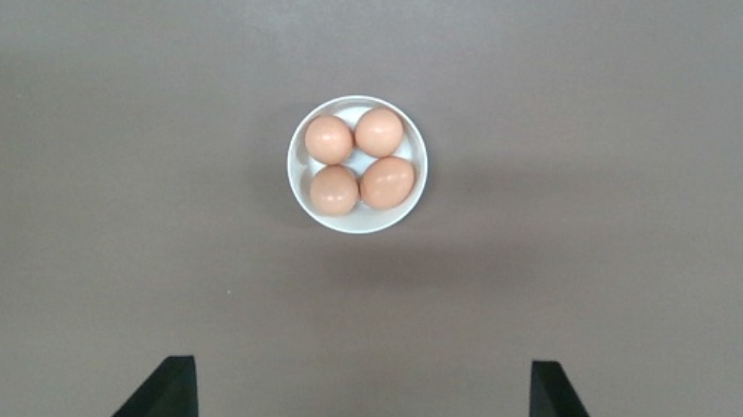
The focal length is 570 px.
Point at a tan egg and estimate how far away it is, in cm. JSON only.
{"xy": [388, 181], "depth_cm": 49.1}
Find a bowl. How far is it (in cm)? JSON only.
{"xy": [364, 220], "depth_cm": 50.3}
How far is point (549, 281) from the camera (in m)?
0.555
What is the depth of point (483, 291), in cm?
55.5
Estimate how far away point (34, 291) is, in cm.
54.7
